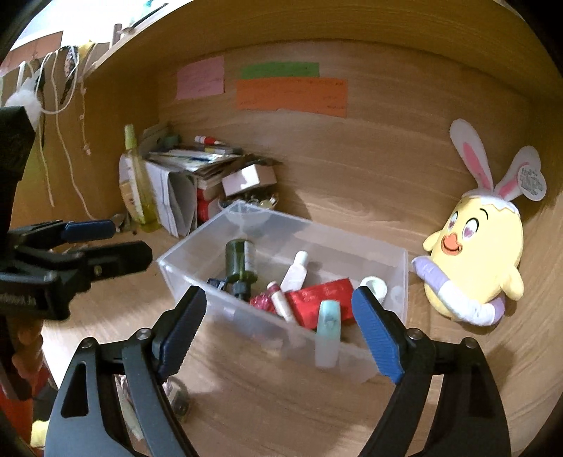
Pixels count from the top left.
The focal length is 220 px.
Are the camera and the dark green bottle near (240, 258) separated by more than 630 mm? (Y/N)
N

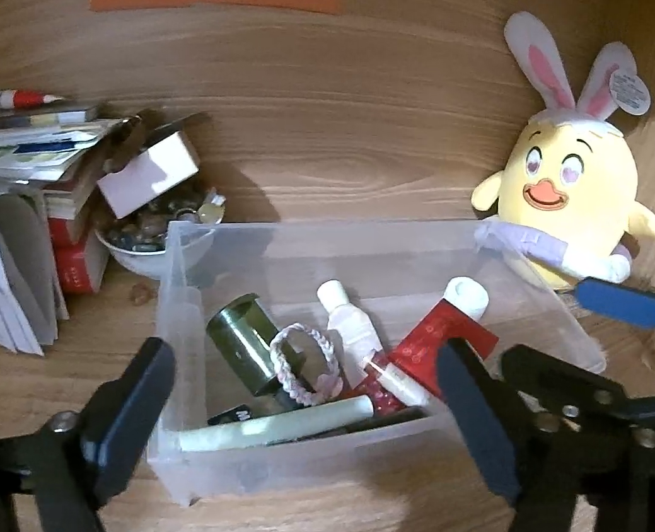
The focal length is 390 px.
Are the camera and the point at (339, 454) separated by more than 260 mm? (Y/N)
N

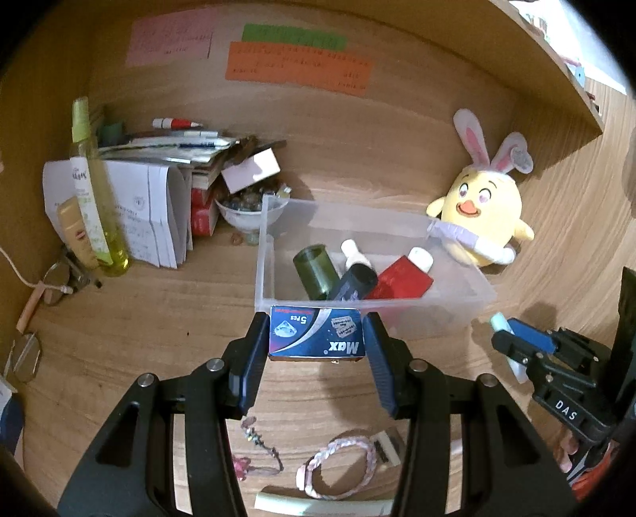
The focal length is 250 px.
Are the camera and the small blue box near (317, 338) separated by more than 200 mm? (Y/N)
N

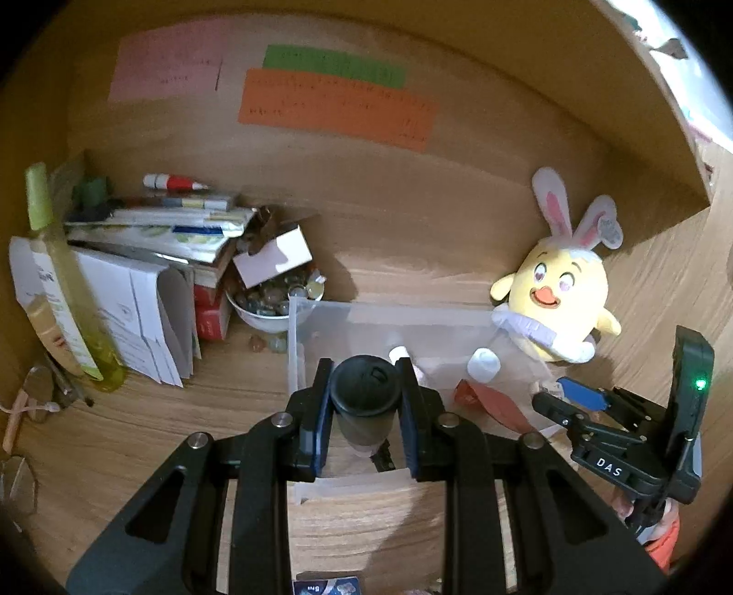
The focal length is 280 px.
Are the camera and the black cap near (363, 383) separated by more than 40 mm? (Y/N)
Y

